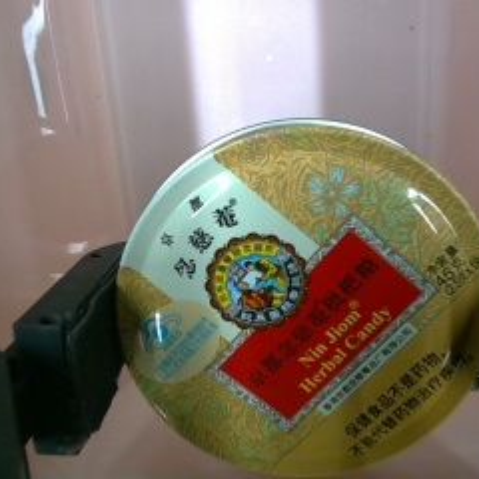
Q: Any idea how wide the round candy tin at column 306, row 276 is? Answer in a sentence.
A: To grasp the round candy tin at column 306, row 276, the gripper must open about 0.063 m.
Q: Range to the round candy tin at column 306, row 276? Answer in a sentence.
A: The camera sees the round candy tin at column 306, row 276 at a depth of 0.070 m.
